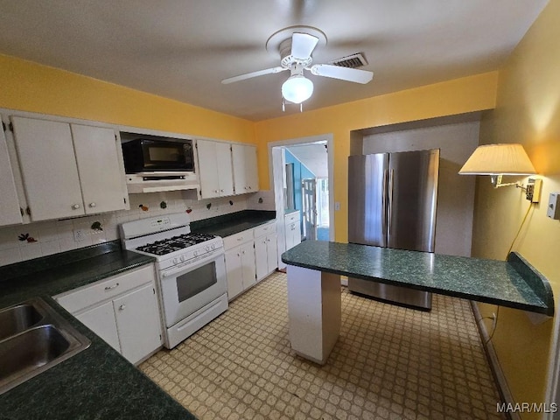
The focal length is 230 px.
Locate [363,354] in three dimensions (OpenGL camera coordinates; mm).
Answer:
(723, -1253, -2008)

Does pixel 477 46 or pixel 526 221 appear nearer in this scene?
pixel 526 221

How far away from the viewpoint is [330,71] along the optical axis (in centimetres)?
146

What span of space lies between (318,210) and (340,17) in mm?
4297

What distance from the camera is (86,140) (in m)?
1.87

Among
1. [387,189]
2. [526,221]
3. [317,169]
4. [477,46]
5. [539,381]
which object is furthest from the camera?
[317,169]

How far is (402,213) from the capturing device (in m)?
2.56

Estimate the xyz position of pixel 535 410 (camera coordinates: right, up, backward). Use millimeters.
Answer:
(1299, -1019, -1178)

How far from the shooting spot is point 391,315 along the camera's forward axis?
2555 millimetres

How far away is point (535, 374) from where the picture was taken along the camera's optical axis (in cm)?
121

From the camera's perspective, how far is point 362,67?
1.97 m

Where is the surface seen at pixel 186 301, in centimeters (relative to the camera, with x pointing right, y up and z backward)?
(-91, -90, -228)

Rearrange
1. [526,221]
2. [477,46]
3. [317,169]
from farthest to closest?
1. [317,169]
2. [477,46]
3. [526,221]

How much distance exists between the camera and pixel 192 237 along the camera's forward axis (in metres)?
2.67

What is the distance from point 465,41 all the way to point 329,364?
104 inches

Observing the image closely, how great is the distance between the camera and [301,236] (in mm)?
5062

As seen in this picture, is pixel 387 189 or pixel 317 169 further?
pixel 317 169

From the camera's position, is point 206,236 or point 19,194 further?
point 206,236

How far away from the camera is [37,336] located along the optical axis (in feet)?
3.69

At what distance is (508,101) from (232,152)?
2824 millimetres

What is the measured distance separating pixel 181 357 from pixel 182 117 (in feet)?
8.14

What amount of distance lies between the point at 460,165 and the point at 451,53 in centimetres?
151

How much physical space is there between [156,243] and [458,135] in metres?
3.72
